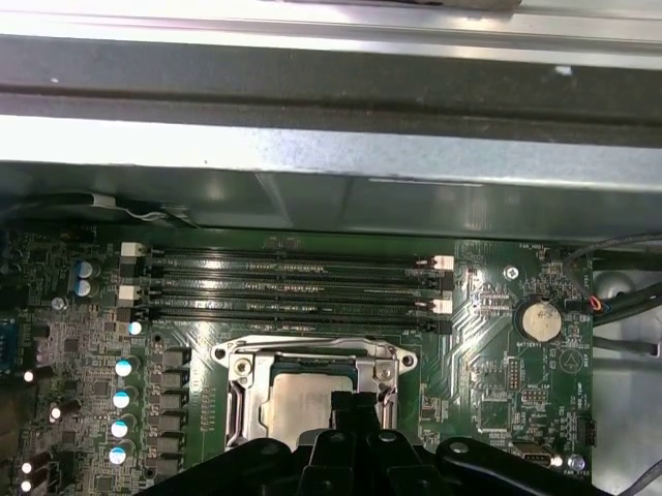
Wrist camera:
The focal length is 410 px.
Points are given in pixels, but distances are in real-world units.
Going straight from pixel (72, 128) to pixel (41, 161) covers 0.7 cm.
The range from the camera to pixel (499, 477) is 9.7 cm.
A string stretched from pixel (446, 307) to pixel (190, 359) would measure 12.7 cm.
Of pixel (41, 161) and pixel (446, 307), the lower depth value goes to pixel (41, 161).
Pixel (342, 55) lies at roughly 6.1 cm from the camera.
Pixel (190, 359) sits 20.4 cm from the camera.
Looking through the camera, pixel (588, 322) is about 21.0 cm away.
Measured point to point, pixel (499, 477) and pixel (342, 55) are 9.8 cm apart.
